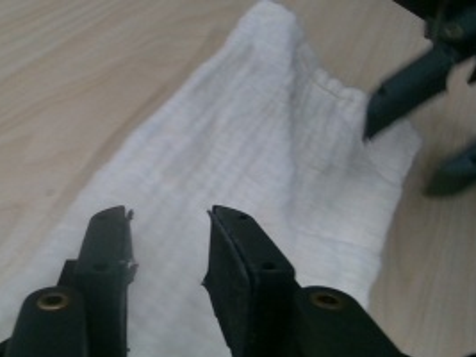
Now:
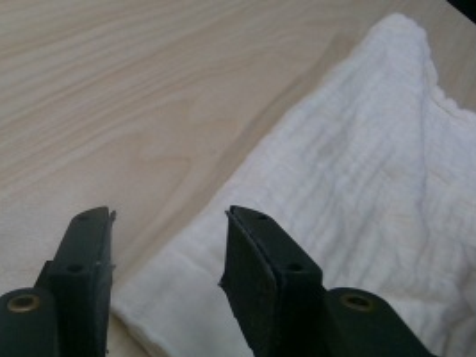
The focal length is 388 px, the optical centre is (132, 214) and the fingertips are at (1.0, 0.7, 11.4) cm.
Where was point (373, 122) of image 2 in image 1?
[236, 124]
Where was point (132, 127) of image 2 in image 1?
out of view
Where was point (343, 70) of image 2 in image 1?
[198, 74]
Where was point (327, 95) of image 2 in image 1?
[173, 107]
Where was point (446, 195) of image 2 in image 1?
[326, 189]
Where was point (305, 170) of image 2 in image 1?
[140, 200]
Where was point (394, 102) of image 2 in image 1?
[262, 98]
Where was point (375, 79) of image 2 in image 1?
[239, 76]
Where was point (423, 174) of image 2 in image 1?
[292, 172]
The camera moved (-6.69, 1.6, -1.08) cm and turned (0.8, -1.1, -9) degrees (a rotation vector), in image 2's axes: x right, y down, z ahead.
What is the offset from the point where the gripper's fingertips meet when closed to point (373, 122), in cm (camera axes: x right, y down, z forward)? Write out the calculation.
Match in image 1: (236, 124)
Lens distortion: small
Corrected for the turn = (236, 124) rotated by (-0.8, 1.1, 9) degrees = (256, 147)
Disparity in x = 256 − 373 = -117 px
Pixels from centre = 256 − 132 = 124 px
Depth = (focal length × move right − pixels from centre × move ahead) / disparity = (388 × (-6.69) − 124 × (-1.08)) / (-117) = (-2595.72 − (-133.92)) / (-117) = -2461.8 / (-117) = 21.0 cm
Right of the camera = (x − centre x) × depth / focal length = (373 − 132) × 21.0 / 388 = 13.0 cm
Down from the camera = (y − centre y) × depth / focal length = (122 − 214) × 21.0 / 388 = -5.0 cm
Offset = (right, down, depth) − fingertips = (13.0, -5.0, 21.0) − (1.0, 0.7, 11.4) = (12.0, -5.7, 9.6) cm
Would the fingertips close on that exact spot? no
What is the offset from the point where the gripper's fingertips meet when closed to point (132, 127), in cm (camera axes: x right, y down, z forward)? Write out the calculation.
Match in image 1: out of view, so can't triangulate
Estimated depth ≈ 16.7 cm
Right of the camera = (x − centre x) × depth / focal length = (132 − 132) × 16.7 / 388 = 0.0 cm
Down from the camera = (y − centre y) × depth / focal length = (127 − 214) × 16.7 / 388 = -3.7 cm
Offset = (right, down, depth) − fingertips = (0.0, -3.7, 16.7) − (1.0, 0.7, 11.4) = (-1.0, -4.4, 5.3) cm
Would the fingertips close on that exact spot? no
